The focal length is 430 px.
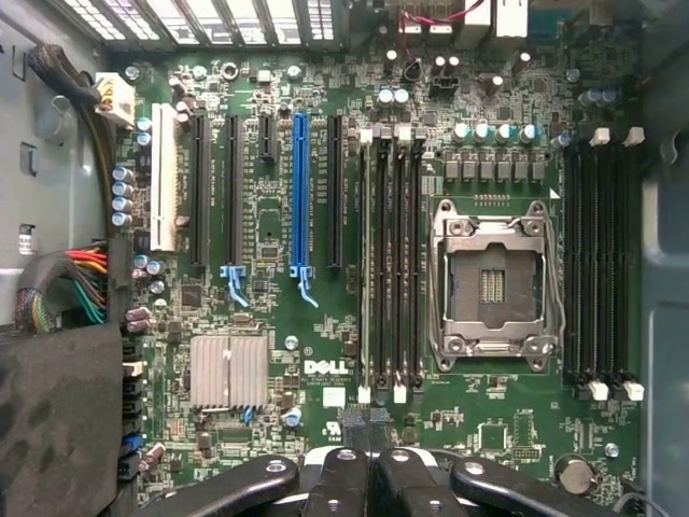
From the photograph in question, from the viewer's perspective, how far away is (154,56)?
0.852ft

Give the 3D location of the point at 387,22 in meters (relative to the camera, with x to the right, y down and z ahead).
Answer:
(0.026, -0.145, 0.252)

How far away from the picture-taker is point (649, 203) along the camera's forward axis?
253 mm

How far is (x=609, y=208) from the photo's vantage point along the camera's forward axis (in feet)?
0.83

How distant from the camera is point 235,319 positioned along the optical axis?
10.10 inches

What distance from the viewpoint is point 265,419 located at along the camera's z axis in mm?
256

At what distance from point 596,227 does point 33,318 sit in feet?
1.00

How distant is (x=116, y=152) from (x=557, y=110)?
27.2 centimetres

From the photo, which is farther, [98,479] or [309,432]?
[309,432]

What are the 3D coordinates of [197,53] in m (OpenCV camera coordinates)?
(-0.090, -0.130, 0.260)

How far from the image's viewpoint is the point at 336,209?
254mm

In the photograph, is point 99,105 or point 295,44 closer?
point 99,105

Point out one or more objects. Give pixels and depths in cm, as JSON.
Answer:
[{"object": "green motherboard", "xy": [322, 373], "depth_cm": 25.7}, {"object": "processor socket", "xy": [494, 282], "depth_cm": 25.5}]

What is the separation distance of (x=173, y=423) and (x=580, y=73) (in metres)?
0.33

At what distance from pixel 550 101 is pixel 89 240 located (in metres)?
0.29

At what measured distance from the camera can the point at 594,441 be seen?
0.839 ft

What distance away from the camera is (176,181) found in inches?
10.14
